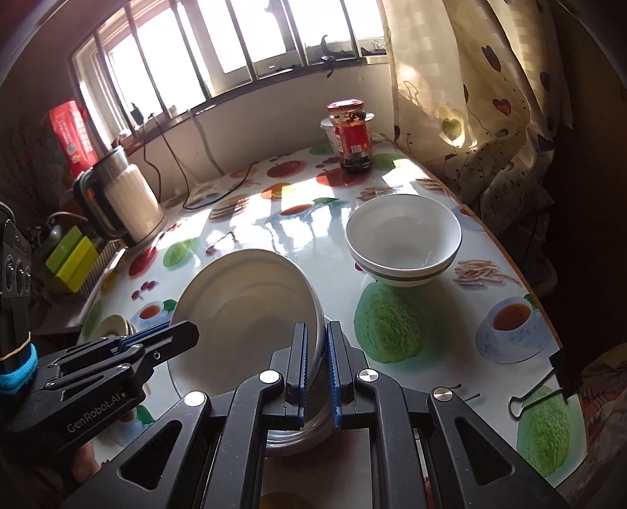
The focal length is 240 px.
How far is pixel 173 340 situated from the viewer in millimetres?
125

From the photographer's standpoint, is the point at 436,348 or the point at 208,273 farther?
the point at 436,348

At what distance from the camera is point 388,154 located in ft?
1.495

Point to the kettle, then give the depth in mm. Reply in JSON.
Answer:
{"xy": [122, 200], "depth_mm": 385}

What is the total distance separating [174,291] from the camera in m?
0.321

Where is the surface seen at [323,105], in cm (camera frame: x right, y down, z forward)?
(2.7, -42.5, 53.5)

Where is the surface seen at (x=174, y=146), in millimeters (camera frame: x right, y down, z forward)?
(-413, -357, 567)

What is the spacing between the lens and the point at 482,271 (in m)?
0.214

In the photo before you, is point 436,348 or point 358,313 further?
point 358,313

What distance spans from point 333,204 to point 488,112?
446 millimetres

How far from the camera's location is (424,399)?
0.067m

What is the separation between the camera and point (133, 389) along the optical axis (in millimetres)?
70

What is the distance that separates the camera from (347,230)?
222mm

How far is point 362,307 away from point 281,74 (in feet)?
1.962

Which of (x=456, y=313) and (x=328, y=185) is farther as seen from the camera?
(x=328, y=185)

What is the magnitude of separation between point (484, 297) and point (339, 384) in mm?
202

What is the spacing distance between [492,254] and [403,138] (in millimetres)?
403

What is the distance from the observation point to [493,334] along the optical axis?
0.553 feet
